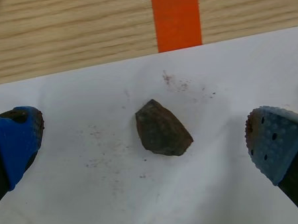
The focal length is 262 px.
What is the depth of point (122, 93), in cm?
11.9
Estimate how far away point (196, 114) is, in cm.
12.3
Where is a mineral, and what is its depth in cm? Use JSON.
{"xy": [161, 129], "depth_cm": 10.8}
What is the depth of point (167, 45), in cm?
11.4
